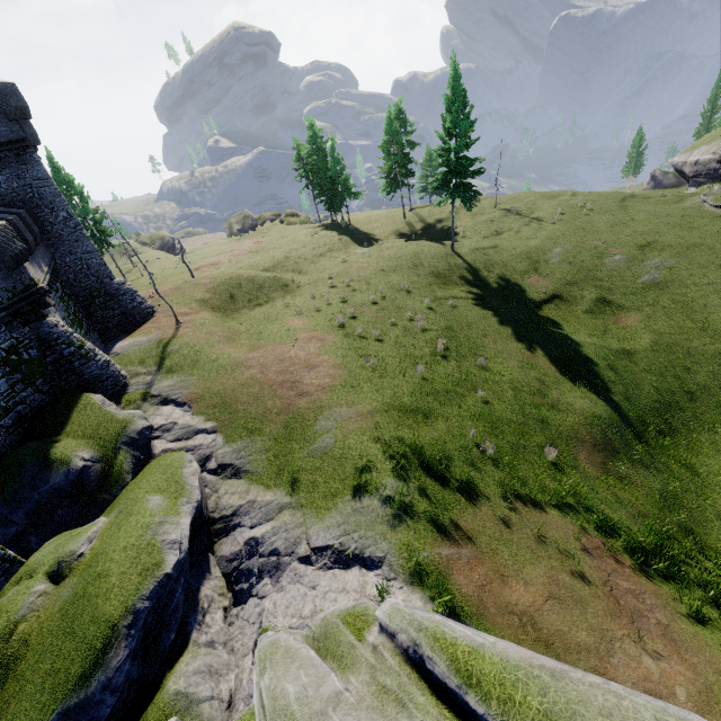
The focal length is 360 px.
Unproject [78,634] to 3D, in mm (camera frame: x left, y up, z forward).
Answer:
(7431, -7223, 9492)

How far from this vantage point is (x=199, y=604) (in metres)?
12.3

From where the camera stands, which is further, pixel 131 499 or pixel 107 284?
pixel 107 284

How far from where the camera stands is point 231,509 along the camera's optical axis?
50.3ft

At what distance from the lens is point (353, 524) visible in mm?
12219

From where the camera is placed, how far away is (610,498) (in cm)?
1614

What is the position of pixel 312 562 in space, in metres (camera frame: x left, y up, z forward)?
(1.57, -6.63, 11.81)

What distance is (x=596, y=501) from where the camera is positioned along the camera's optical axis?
1570 cm

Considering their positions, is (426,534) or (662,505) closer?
(426,534)

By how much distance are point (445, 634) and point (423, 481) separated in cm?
962

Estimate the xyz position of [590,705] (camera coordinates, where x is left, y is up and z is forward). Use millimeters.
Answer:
(-1977, -2963, 3094)

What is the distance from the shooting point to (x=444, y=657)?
416cm

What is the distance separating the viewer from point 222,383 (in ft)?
68.3

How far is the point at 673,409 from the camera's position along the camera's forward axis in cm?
2100

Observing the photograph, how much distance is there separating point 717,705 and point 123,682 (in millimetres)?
14748

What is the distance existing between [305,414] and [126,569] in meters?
8.80

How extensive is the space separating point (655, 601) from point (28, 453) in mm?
25146

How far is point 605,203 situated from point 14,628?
177ft

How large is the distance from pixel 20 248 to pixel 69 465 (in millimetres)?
10822

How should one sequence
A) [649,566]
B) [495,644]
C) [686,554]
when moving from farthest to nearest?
1. [686,554]
2. [649,566]
3. [495,644]

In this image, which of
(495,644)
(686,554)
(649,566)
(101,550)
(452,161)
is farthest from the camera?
(452,161)

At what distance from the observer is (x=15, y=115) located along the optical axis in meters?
21.3

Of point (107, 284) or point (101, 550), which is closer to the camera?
point (101, 550)
